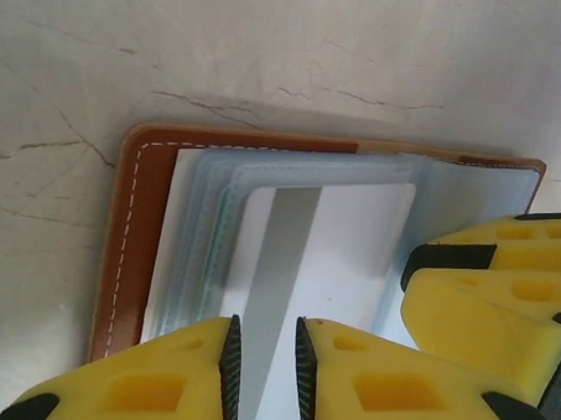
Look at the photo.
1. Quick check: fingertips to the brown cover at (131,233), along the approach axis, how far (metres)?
0.006 m
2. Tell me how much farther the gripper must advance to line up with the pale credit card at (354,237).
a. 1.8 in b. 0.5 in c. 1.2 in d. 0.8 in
c.
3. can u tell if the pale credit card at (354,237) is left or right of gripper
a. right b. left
a.
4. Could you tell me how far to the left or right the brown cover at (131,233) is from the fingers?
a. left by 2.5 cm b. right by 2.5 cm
a.
